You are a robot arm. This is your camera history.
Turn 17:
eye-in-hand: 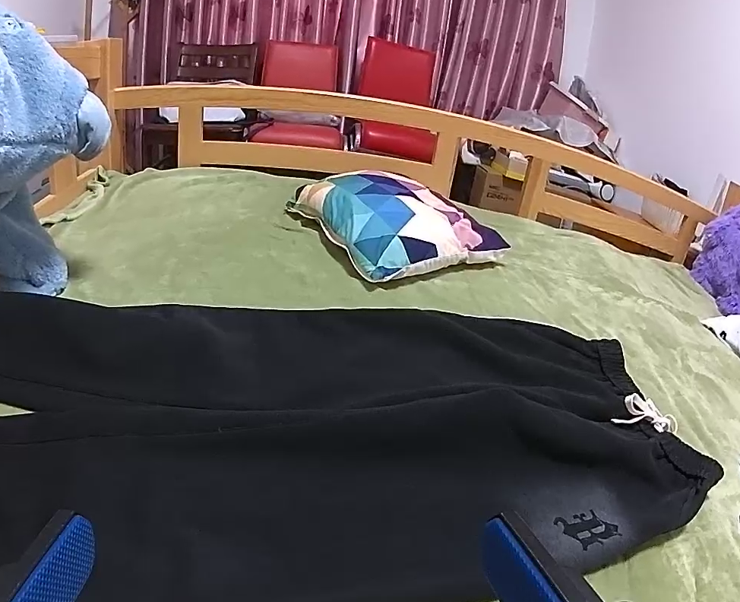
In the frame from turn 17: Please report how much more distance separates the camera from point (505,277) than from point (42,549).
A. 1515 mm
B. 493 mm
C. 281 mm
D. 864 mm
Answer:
D
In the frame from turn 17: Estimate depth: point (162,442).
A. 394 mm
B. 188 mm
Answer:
A
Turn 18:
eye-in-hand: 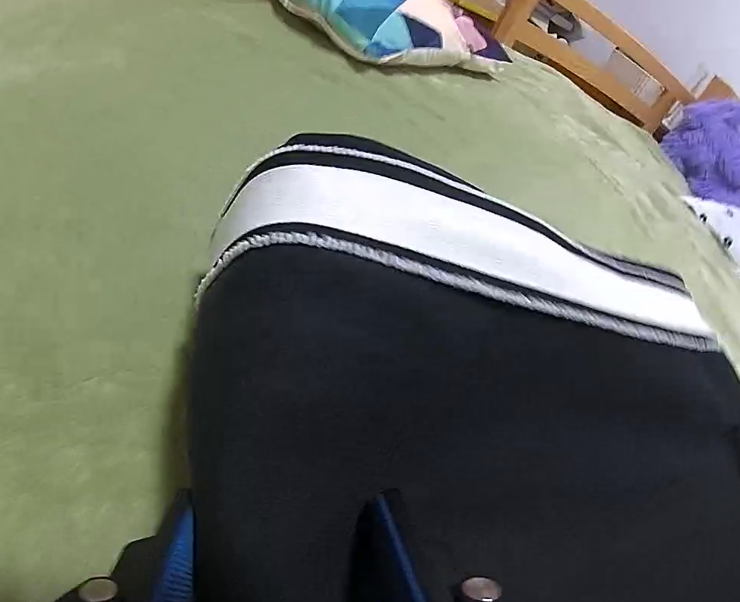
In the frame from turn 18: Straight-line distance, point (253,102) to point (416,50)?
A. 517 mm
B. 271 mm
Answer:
B
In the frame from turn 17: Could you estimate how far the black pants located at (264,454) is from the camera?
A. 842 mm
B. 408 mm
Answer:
B
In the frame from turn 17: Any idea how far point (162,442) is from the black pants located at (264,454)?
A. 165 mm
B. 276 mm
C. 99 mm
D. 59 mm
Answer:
C
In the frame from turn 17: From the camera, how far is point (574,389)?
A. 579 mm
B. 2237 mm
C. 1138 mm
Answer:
A
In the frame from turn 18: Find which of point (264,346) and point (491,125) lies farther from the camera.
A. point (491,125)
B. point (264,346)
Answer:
A
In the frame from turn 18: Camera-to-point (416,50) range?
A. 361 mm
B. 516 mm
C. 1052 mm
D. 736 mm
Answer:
B
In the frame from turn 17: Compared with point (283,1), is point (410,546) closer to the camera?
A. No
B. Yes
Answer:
B
